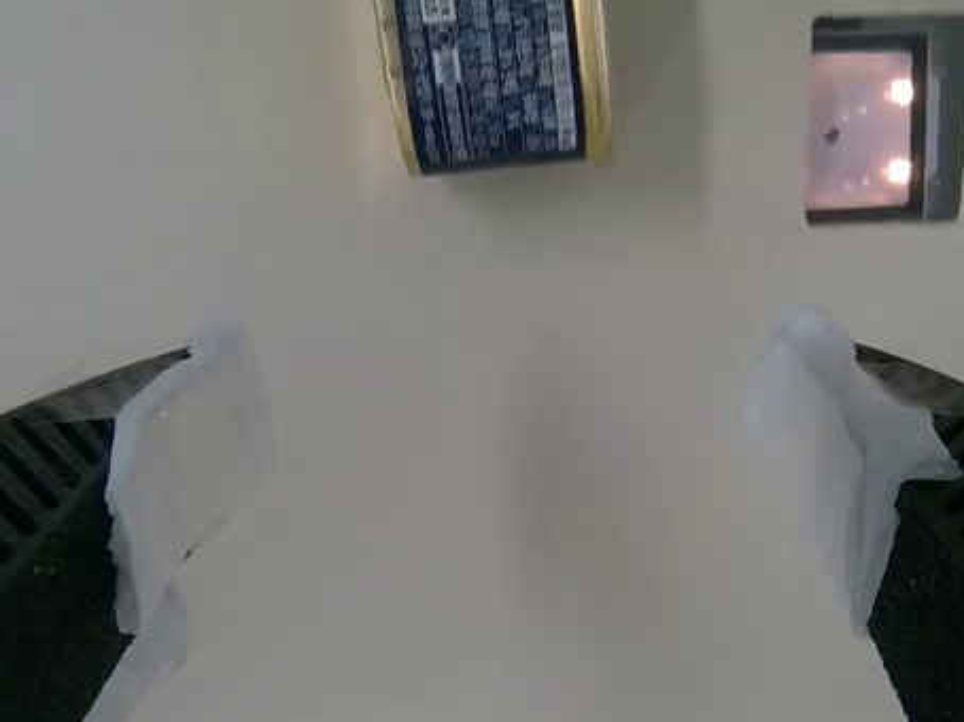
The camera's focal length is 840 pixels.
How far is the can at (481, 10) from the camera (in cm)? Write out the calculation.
Physical size ~ 4.8 cm
Edge pixels: (377, 20), (599, 0)
Apparent size = sqrt((599 - 377)**2 + (20 - 0)**2) = 223 px
Depth = focal length * physical size / apparent size = 840 * 4.8 / 223 = 18.1 cm
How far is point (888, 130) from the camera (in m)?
0.25
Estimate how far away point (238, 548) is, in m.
0.26
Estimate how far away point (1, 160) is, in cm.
22.1
